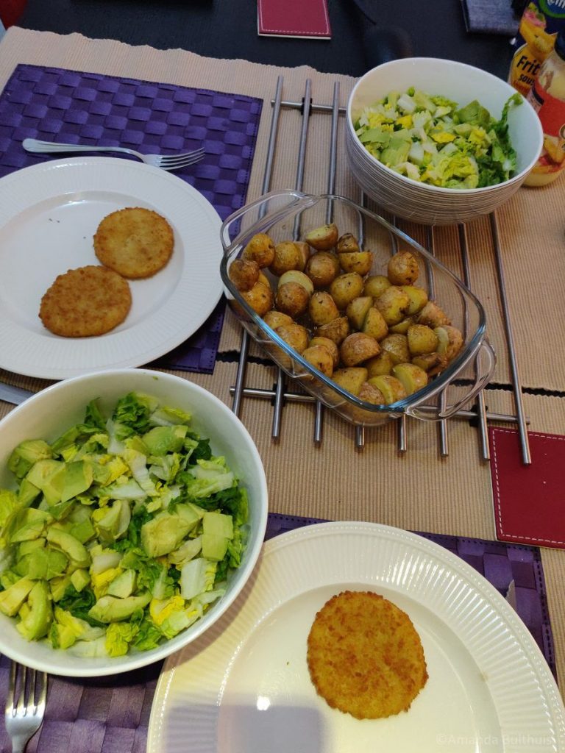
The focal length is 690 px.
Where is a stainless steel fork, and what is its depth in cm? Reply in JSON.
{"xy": [144, 158], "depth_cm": 75.8}
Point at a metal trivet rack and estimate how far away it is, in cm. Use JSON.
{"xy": [281, 377], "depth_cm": 63.5}
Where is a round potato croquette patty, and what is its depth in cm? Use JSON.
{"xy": [366, 656], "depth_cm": 51.4}
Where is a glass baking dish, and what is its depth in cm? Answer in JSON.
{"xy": [382, 244], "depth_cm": 68.4}
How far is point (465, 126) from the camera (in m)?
0.732
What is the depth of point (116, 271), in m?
0.677
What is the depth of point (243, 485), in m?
0.525
